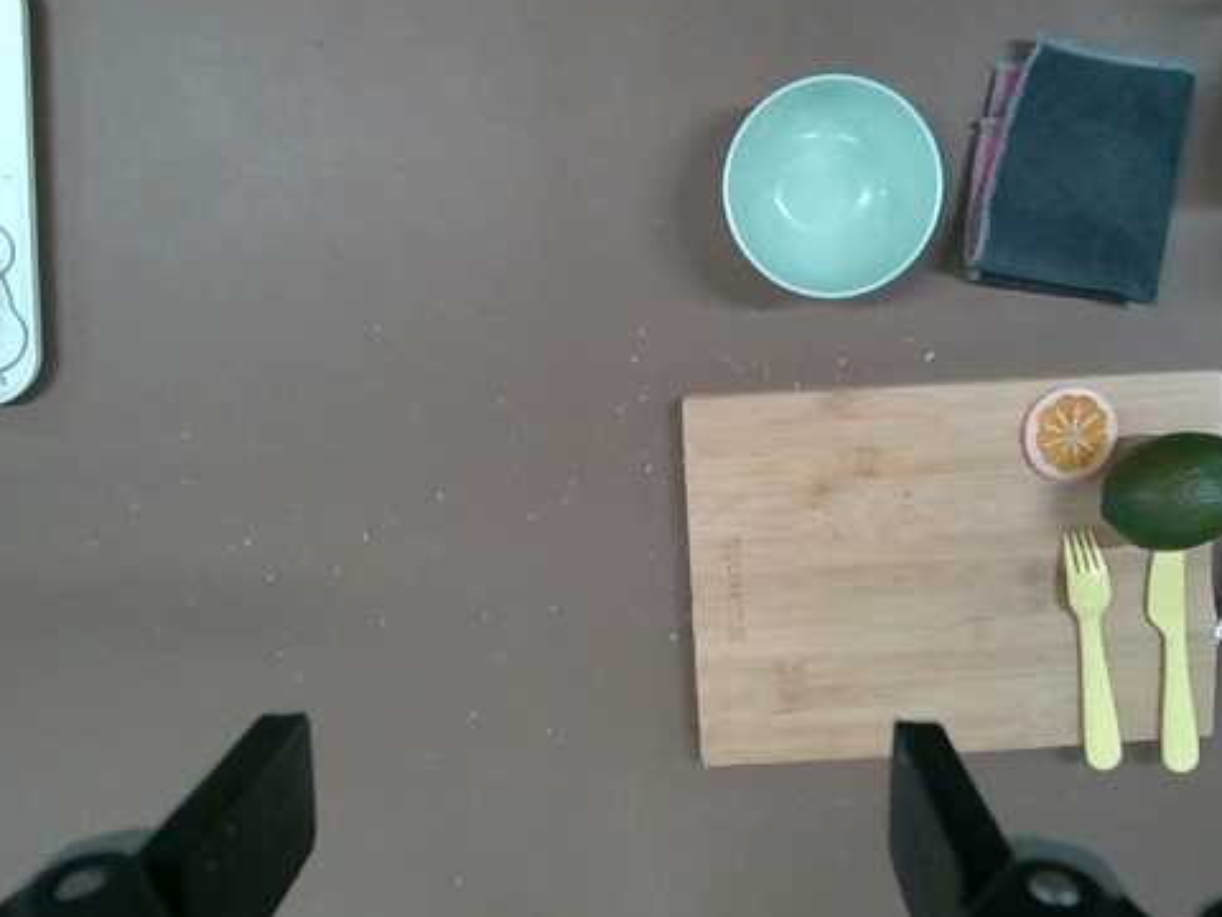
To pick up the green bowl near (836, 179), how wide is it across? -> 4.7 inches
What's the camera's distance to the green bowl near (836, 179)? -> 22.5 inches
